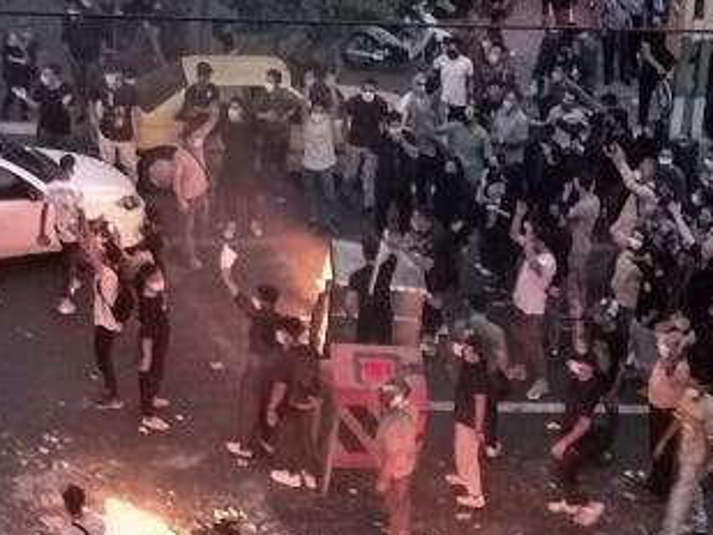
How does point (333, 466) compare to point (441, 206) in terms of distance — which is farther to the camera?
point (441, 206)

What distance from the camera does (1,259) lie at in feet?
58.0

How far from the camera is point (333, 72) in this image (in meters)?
20.6

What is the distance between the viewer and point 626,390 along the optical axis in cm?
1633

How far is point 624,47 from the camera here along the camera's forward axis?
21970mm

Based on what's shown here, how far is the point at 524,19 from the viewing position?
23806 millimetres

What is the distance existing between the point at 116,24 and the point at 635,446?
8.92 m

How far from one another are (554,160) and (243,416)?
179 inches

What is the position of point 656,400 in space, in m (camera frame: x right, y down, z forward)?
(2.09, 0.93, 14.37)

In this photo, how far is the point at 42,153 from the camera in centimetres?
1848

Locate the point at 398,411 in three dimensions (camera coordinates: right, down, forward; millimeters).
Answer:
(274, 954, 13532)

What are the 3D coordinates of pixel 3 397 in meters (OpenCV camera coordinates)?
(-2.74, 1.01, 15.72)

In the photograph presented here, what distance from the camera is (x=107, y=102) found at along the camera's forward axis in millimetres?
18890

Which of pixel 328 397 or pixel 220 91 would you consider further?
pixel 220 91

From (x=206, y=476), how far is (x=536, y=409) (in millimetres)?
2787

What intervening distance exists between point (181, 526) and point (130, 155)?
5.44m

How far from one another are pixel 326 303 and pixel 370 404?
171 cm

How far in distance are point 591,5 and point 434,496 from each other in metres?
9.50

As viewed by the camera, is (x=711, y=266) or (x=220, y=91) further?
(x=220, y=91)

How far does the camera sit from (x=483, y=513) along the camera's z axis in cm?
1467

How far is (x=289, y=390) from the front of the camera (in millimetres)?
14495
